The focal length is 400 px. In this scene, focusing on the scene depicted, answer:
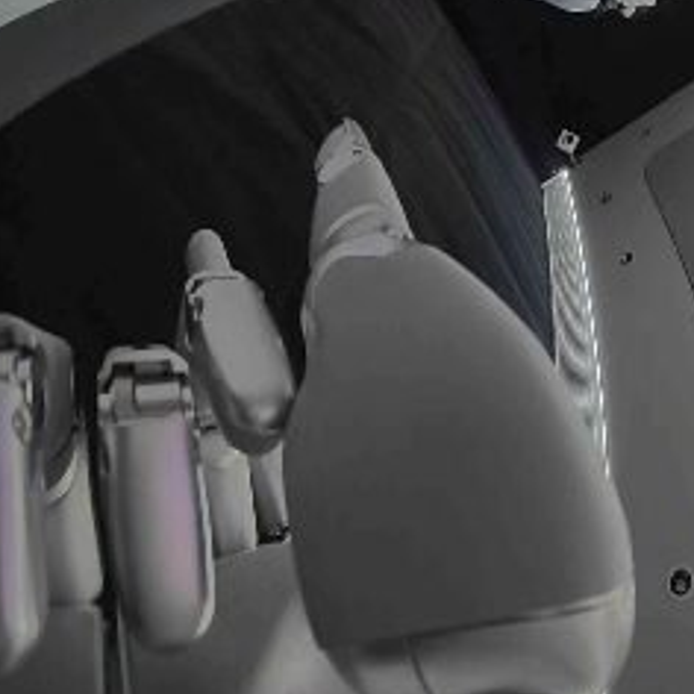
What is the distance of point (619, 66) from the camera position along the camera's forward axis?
2.433 meters

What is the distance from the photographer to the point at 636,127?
253.9 centimetres

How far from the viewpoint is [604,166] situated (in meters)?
2.648

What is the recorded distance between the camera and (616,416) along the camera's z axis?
5.129 feet

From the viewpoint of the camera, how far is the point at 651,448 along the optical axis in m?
1.350

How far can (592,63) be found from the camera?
249.2 centimetres

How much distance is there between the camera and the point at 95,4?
0.668 ft

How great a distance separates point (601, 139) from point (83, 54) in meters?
3.720

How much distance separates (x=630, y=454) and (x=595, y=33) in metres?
2.559

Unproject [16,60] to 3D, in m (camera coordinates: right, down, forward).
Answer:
(-0.208, -0.143, 0.169)

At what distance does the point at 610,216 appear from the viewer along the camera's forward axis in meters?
2.318

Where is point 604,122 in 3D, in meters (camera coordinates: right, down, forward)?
(2.183, -1.451, 2.729)

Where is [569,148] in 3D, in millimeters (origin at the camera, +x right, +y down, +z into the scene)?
(1916, -1312, 2933)

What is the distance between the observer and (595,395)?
1.709 meters
